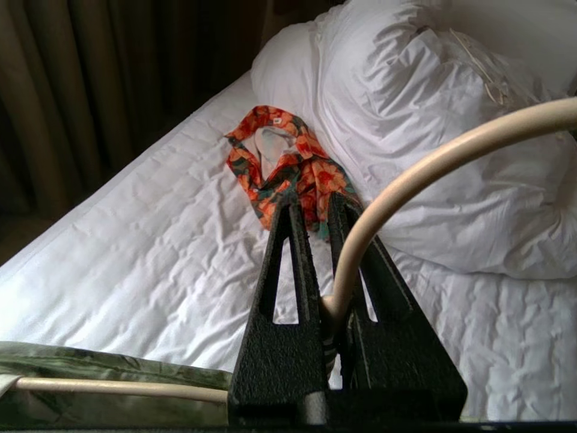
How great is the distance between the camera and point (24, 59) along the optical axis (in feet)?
3.965

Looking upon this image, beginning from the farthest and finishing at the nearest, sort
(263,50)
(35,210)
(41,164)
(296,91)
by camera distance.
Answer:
(35,210) → (41,164) → (263,50) → (296,91)

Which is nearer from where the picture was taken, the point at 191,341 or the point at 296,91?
the point at 191,341

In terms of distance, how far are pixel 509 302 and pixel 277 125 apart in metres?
0.710

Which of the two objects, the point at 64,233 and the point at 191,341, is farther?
the point at 64,233

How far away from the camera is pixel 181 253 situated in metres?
0.838

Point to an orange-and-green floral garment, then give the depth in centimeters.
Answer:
(291, 162), 90.0 centimeters

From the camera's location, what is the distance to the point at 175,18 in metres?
1.661

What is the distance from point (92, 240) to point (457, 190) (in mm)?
791

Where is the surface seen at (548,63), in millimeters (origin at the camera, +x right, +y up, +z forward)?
(739, 435, 1098)

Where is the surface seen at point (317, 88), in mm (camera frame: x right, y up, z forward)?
(75, 340, 1035)

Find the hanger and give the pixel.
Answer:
(442,157)

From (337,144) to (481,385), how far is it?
60.5cm

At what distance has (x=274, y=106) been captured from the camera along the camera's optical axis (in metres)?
1.065

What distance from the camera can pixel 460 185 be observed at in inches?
32.96

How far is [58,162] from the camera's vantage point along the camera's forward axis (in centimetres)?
146.6

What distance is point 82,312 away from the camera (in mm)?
717

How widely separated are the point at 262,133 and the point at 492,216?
0.593 metres

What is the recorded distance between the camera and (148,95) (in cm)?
175.0
